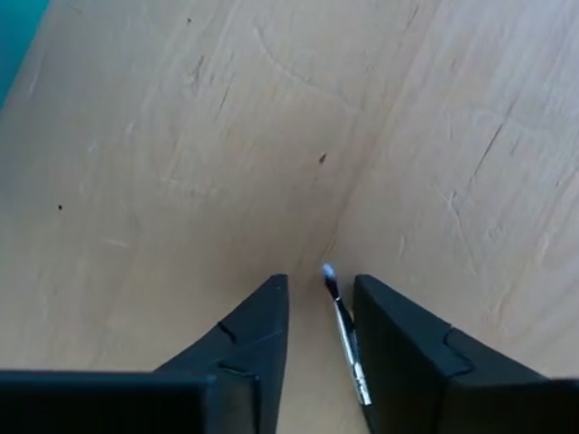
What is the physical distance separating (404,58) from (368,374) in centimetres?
7.1

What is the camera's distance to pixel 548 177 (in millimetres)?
95

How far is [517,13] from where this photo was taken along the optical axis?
0.292 feet

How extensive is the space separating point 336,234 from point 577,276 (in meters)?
0.059

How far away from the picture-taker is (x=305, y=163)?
96mm

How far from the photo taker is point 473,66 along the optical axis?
0.091 metres

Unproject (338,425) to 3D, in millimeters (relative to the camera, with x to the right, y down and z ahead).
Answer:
(13, 55, 106)

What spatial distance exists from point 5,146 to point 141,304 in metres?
0.050

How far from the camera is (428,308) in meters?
0.100

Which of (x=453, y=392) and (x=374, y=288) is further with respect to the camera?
(x=374, y=288)

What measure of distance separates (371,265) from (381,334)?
0.021m

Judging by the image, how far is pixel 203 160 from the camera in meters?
0.096

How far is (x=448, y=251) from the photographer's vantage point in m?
0.098

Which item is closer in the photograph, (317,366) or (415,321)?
(415,321)

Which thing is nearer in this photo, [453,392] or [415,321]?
[453,392]

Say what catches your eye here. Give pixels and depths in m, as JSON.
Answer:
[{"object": "brush", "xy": [343, 337], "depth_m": 0.102}]

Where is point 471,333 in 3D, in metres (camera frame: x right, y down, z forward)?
(0.045, 0.029, 0.101)

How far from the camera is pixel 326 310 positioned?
0.332 feet
